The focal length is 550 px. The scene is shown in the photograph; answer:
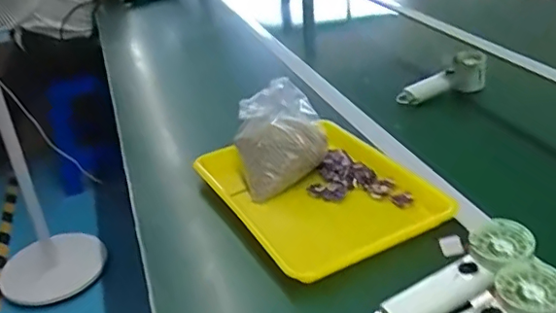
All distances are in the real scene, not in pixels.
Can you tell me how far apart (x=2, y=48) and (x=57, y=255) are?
0.778 meters

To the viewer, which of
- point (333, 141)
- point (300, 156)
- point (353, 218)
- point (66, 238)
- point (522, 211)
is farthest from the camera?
point (66, 238)

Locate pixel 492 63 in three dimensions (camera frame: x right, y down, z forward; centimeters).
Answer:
(41.8, -18.1, 106.8)

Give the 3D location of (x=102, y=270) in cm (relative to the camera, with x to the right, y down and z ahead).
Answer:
(-55.6, 36.2, 173.5)

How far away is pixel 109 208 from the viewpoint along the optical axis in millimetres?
1940

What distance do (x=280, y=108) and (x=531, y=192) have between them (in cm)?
49.9

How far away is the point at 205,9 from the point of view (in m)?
2.554

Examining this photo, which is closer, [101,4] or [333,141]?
[333,141]

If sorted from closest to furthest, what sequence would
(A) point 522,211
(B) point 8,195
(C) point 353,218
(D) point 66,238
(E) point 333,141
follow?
(C) point 353,218 → (E) point 333,141 → (A) point 522,211 → (D) point 66,238 → (B) point 8,195

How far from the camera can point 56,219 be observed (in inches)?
76.73

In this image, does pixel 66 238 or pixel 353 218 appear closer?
pixel 353 218

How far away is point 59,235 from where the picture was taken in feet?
6.225

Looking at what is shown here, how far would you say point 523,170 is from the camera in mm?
989

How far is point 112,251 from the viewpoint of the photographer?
1820mm

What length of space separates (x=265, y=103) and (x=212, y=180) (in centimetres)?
14.5

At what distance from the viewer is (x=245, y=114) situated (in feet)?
2.576

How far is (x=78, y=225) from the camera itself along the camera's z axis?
195.6 centimetres

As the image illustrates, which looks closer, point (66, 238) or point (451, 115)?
point (451, 115)

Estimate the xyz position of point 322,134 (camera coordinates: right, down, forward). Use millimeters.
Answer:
(66, -33, 818)

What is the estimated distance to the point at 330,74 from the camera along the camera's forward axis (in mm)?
1953

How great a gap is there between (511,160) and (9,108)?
5.053ft

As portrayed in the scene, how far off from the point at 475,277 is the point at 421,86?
526mm

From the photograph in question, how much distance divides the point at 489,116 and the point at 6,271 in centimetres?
152.9
